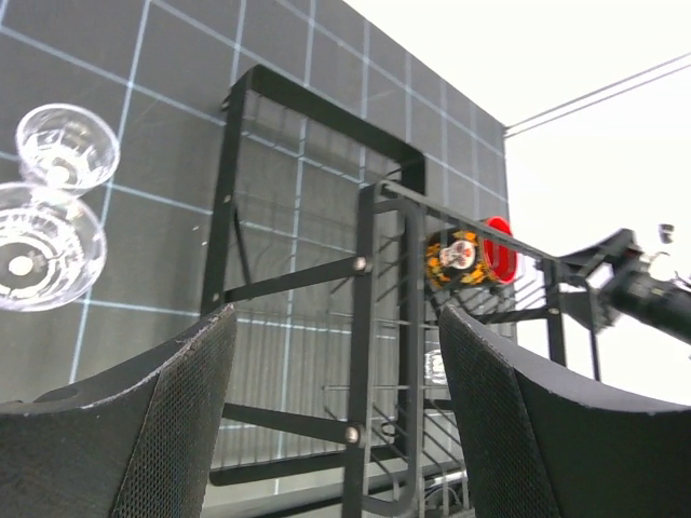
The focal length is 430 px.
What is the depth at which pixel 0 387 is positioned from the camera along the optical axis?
312 mm

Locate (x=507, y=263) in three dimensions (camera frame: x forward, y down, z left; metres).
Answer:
(0.652, 0.004, -0.249)

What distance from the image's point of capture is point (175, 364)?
0.095m

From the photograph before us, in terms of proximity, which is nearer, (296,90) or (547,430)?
(547,430)

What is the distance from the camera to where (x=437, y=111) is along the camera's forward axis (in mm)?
794

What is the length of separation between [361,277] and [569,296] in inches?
17.33

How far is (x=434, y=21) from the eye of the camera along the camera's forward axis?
0.714m

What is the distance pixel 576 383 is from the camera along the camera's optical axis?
8.0cm

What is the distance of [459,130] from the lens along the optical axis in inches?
32.91

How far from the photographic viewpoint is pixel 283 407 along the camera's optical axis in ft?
1.545

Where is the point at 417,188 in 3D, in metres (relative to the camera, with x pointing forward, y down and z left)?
(0.608, -0.105, -0.101)

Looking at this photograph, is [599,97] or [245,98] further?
[599,97]

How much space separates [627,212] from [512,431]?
0.898 metres

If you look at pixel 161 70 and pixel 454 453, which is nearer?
pixel 161 70

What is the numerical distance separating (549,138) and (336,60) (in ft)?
1.906

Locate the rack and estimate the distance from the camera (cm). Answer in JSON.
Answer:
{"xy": [367, 270], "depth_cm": 24.5}

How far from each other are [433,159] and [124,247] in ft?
1.777

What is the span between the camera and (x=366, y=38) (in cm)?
68.3
